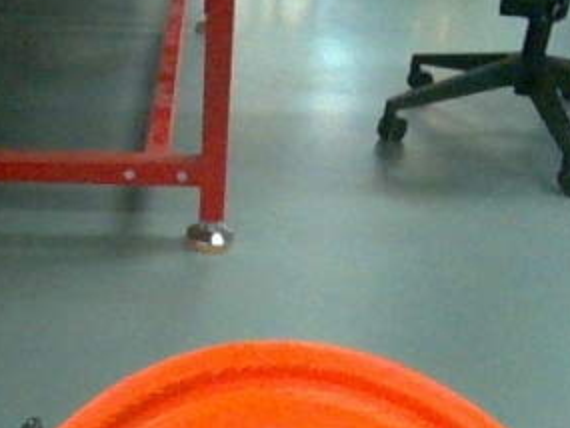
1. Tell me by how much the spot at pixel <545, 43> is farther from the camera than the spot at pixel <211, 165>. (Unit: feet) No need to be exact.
Roughly 2 feet
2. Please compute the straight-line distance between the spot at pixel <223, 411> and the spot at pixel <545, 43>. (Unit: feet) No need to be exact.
Roughly 6 feet
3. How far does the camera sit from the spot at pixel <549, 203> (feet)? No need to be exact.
Roughly 5 feet
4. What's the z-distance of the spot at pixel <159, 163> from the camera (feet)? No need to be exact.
Roughly 4 feet
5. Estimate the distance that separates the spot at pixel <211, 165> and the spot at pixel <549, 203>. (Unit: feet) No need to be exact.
Roughly 2 feet
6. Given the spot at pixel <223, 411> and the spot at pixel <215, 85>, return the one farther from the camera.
The spot at pixel <215, 85>
